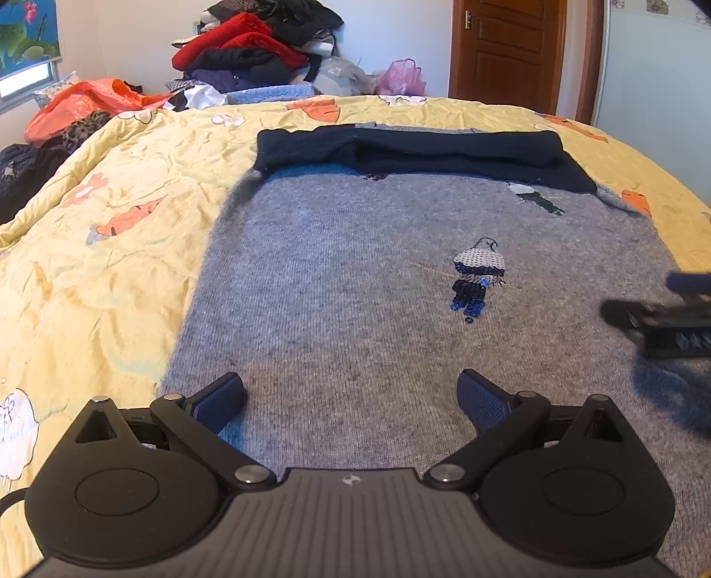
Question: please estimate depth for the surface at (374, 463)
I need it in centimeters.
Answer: 11.5 cm.

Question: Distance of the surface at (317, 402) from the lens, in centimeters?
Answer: 13.6 cm.

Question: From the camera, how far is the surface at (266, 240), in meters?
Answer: 0.221 m.

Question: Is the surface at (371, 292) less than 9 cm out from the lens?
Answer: No.

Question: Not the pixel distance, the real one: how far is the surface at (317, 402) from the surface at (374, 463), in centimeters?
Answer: 3.6 cm.

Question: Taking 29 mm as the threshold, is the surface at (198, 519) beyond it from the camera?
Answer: Yes.

